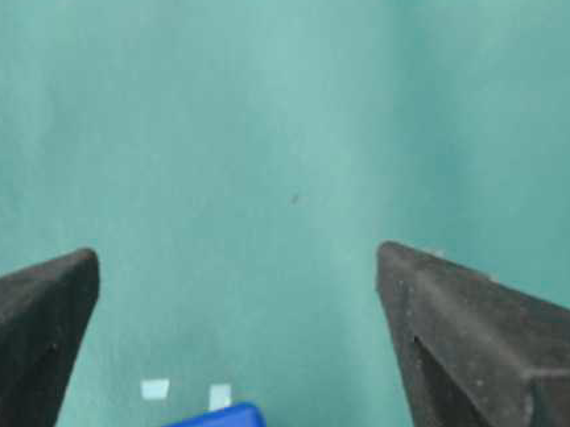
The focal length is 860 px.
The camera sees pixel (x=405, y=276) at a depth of 5.9 inches.
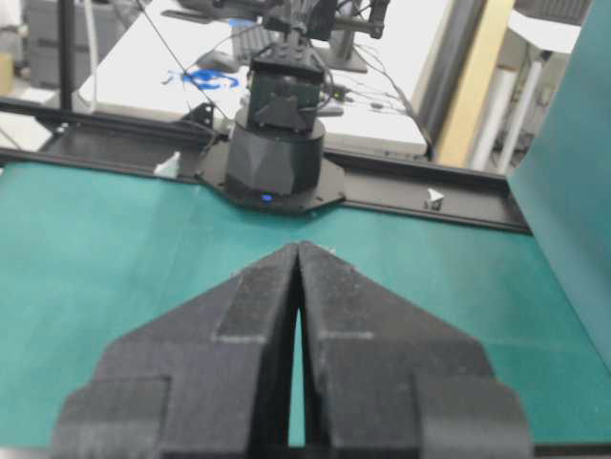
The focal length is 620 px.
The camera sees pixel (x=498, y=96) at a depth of 80.4 inches.
